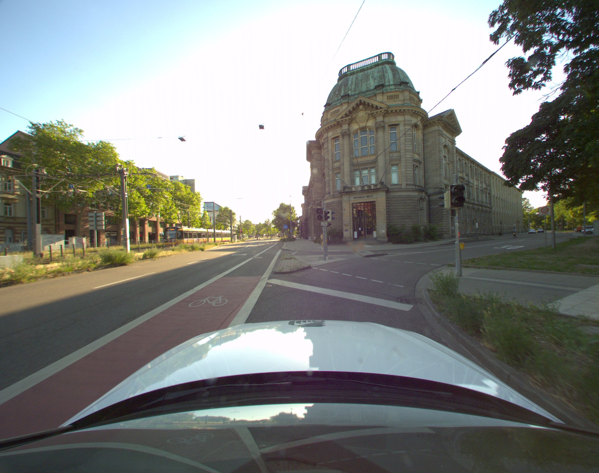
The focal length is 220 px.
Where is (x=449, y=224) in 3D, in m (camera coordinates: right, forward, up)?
(21.39, 32.97, 1.59)

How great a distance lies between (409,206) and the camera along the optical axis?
2892 cm

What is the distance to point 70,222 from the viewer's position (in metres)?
45.7

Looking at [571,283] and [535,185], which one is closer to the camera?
[571,283]

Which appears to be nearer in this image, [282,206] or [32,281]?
[32,281]

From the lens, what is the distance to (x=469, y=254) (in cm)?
1409

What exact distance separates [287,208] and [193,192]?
101 feet

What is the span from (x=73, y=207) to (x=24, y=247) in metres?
9.98

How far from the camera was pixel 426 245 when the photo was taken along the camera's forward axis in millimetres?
24174

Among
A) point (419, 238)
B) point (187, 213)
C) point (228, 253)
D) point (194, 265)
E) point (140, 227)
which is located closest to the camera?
point (194, 265)

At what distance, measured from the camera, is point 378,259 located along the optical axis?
12830 millimetres

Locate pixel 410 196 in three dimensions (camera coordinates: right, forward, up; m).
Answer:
(13.83, 28.97, 4.99)

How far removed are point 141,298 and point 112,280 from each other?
3.93m

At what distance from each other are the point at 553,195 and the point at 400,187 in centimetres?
1504

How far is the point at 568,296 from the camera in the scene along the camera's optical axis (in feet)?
15.8

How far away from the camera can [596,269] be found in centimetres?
697

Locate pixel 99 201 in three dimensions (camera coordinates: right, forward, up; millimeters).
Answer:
(-40213, 44108, 6642)

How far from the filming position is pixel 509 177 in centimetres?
1506

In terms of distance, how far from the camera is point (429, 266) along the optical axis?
10.2m

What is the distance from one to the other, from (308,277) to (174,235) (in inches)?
1526

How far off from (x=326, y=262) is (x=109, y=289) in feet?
28.7

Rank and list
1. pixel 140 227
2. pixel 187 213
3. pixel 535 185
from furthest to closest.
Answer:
pixel 140 227
pixel 187 213
pixel 535 185

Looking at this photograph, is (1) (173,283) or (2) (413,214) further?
(2) (413,214)
